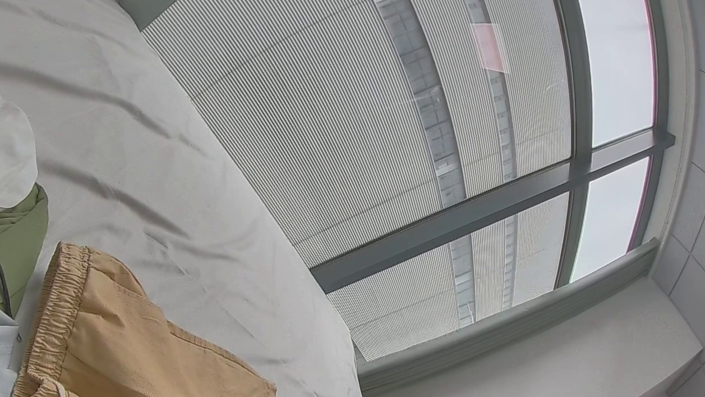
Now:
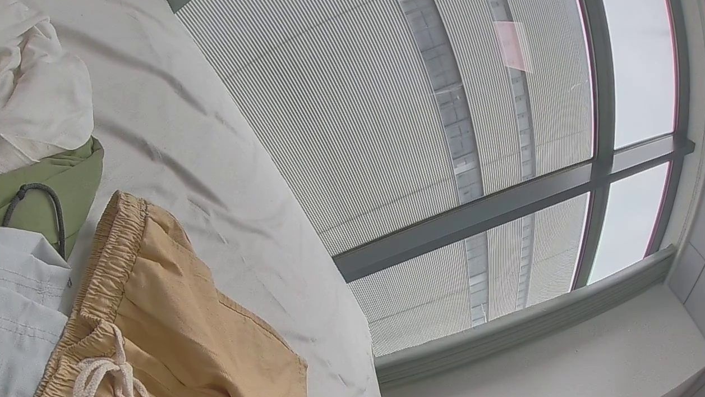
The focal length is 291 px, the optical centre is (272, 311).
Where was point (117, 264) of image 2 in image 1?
[59, 321]
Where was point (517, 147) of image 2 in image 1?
[497, 147]
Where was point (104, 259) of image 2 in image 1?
[46, 316]
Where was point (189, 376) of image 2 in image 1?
out of view
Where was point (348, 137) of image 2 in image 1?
[320, 149]
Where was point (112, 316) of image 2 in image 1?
[58, 371]
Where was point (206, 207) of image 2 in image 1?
[164, 239]
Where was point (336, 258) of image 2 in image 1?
[315, 269]
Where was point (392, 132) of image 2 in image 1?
[365, 143]
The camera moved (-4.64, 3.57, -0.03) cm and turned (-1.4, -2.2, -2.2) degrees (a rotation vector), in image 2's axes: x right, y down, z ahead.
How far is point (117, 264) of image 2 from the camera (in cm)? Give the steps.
In image 1: (59, 321)
Lens distortion: too large to triangulate
Depth by eye ~ 22.3 cm
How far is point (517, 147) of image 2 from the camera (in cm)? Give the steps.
In image 1: (497, 147)
Lens distortion: too large to triangulate
Depth by eye ~ 100.7 cm
